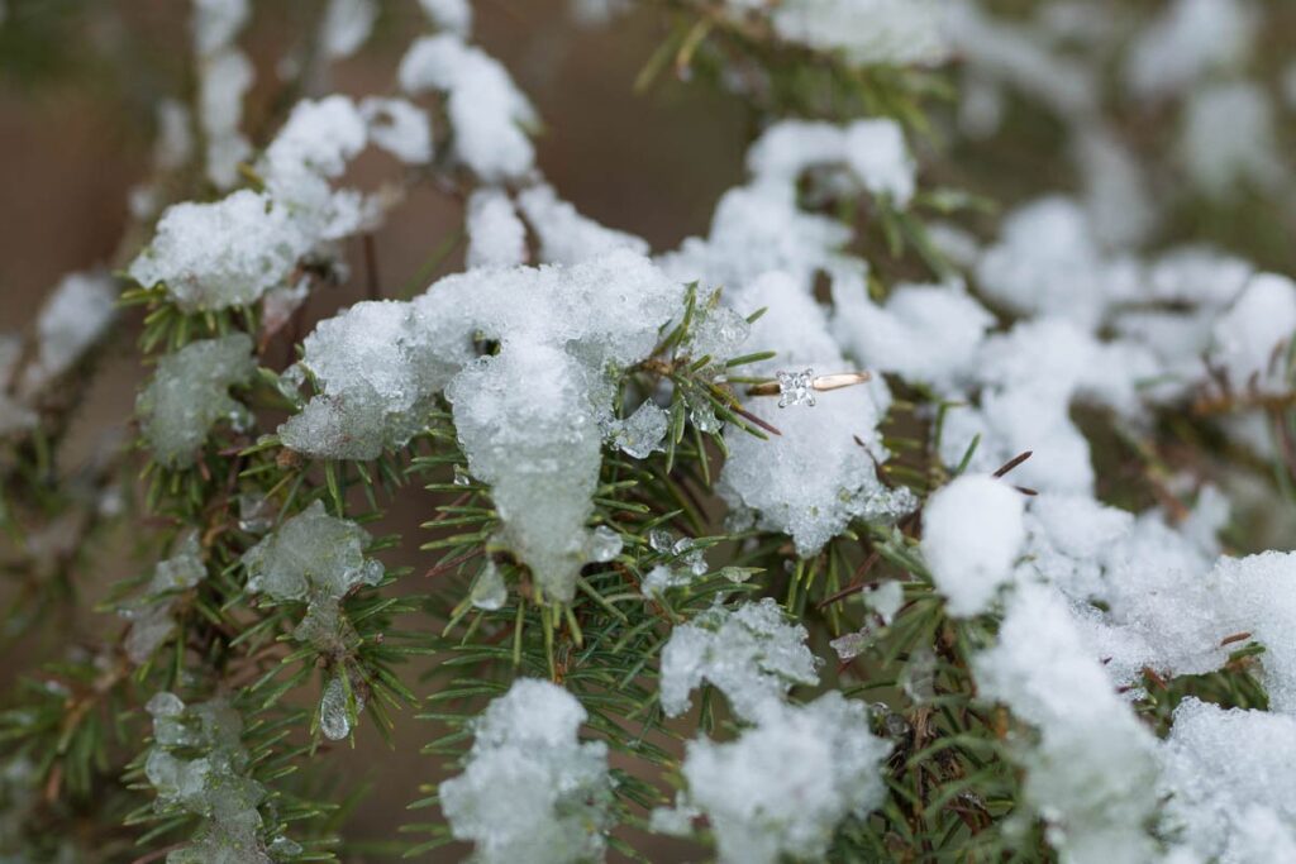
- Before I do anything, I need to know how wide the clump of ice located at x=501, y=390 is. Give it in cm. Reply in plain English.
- The span of the clump of ice located at x=501, y=390 from edge to edge is 4.9cm.
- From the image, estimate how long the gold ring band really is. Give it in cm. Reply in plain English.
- The real-world length of the gold ring band comes to approximately 1.7cm.
